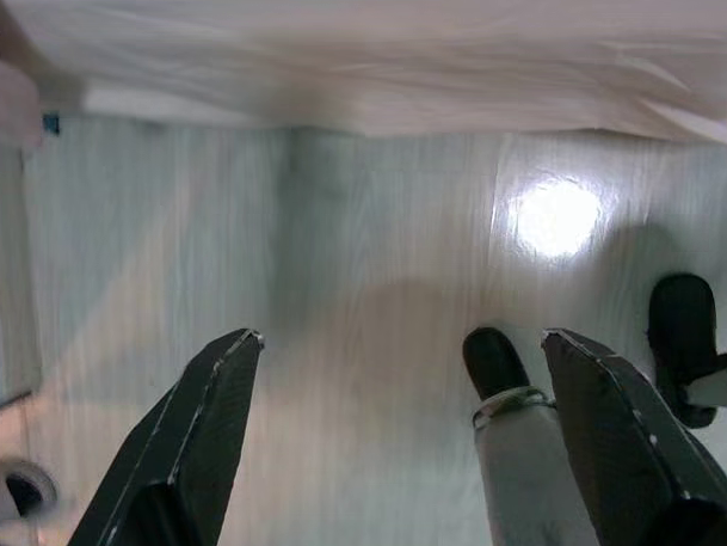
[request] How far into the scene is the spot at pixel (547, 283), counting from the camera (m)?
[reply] 0.607 m
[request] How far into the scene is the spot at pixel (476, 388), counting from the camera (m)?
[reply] 0.615 m
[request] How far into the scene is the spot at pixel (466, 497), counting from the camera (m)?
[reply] 0.659 m
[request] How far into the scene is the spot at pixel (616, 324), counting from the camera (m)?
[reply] 0.596 m
